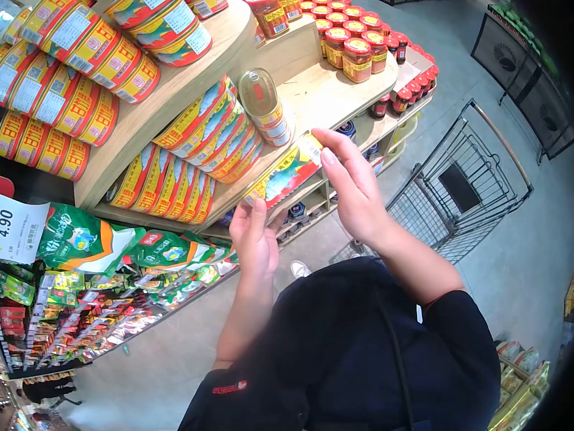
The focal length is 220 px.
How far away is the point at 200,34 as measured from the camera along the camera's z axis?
173 mm

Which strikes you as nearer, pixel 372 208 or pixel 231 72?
pixel 372 208

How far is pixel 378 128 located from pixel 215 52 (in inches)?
29.02

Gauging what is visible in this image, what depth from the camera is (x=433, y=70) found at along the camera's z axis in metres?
0.631

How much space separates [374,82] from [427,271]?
48.7 cm

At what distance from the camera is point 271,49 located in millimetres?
406

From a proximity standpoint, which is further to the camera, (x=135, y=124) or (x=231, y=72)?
(x=231, y=72)

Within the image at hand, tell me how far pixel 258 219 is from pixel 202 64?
0.217 m

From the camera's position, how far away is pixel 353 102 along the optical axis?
0.481m

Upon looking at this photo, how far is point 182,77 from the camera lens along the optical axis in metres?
0.197

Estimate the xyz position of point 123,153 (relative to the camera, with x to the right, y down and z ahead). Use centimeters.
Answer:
(-19.7, -7.9, 20.8)

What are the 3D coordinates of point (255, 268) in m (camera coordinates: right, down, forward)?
(-0.045, 0.079, 0.320)

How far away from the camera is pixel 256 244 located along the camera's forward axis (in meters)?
0.312

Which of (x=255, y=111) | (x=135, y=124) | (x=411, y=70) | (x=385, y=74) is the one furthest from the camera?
(x=411, y=70)

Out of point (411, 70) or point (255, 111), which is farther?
point (411, 70)

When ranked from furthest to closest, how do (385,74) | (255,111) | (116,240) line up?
(385,74) > (255,111) > (116,240)

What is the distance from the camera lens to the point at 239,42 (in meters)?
0.202

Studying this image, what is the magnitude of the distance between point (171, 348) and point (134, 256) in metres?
1.916

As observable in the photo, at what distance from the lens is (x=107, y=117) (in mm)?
196

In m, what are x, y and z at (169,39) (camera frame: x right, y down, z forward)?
(-0.115, -0.191, 0.153)

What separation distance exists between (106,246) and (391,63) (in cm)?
80.5

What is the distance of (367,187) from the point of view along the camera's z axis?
8.64 inches

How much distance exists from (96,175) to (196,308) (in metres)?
1.777
